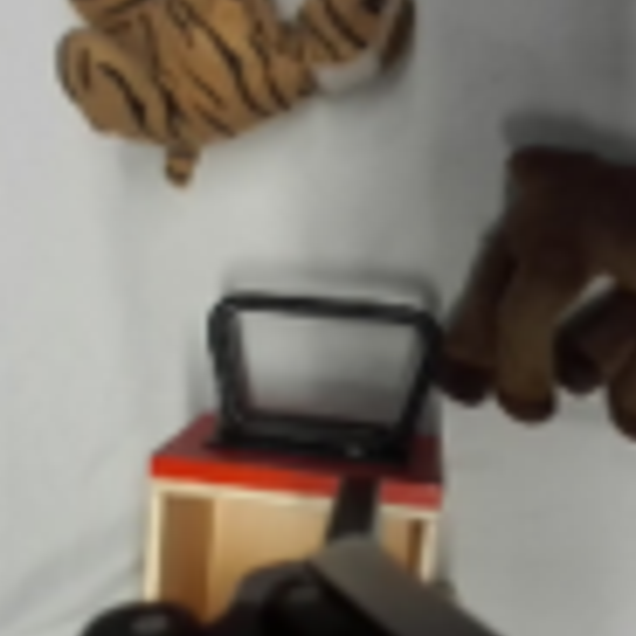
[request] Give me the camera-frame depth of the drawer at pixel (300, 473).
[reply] approx. 34.0 cm
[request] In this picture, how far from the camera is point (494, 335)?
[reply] approx. 37.5 cm
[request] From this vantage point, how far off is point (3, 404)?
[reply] approx. 44.5 cm
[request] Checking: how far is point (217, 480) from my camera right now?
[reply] approx. 34.2 cm
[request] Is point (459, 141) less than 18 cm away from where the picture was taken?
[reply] nope
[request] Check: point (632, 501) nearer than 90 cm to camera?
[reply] yep
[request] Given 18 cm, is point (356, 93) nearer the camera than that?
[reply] nope
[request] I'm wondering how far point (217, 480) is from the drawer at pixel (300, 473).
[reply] approx. 3.3 cm
